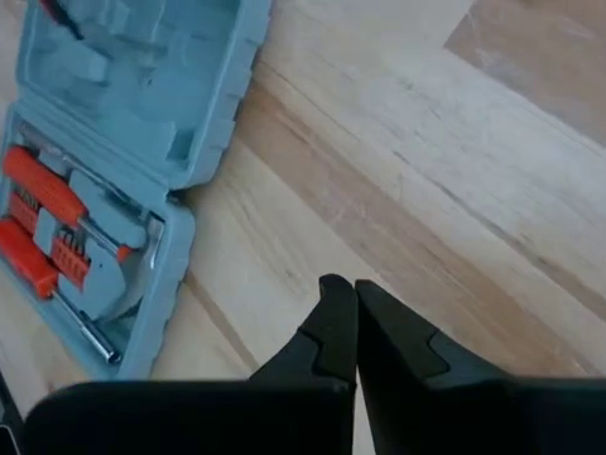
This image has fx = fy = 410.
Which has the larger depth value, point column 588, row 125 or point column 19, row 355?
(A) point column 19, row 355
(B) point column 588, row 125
A
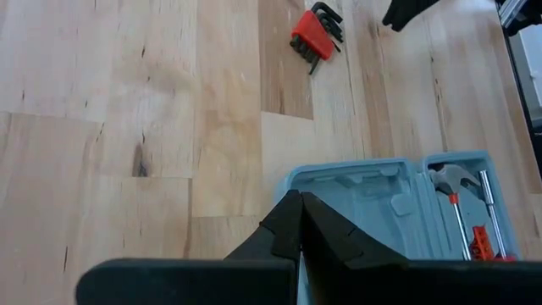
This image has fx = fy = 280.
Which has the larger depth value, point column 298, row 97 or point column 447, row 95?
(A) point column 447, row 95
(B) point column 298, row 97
A
